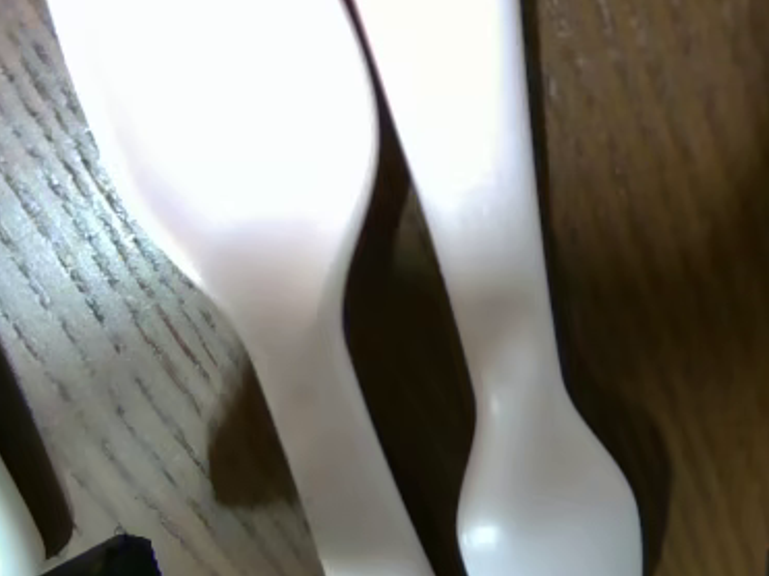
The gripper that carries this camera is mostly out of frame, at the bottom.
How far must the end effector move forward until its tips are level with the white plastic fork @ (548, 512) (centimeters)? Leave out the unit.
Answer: 0.7
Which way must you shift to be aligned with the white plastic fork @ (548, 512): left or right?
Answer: right
